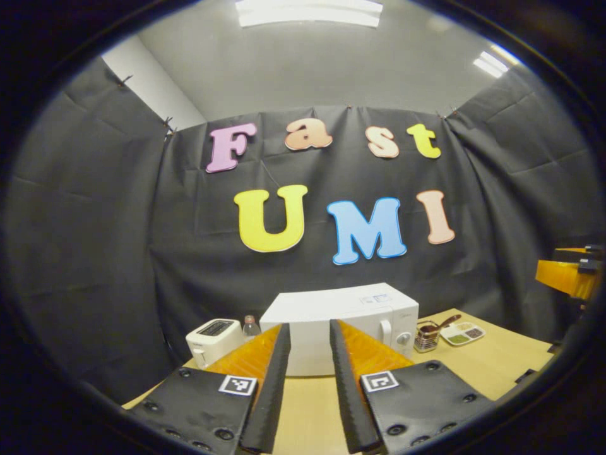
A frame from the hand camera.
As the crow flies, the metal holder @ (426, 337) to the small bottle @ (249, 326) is 0.596 metres.
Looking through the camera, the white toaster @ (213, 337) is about 0.506 metres away.
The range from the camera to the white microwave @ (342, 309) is 0.500 metres.
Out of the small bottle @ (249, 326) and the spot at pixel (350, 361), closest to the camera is the spot at pixel (350, 361).
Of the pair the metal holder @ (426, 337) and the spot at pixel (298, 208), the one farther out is the spot at pixel (298, 208).
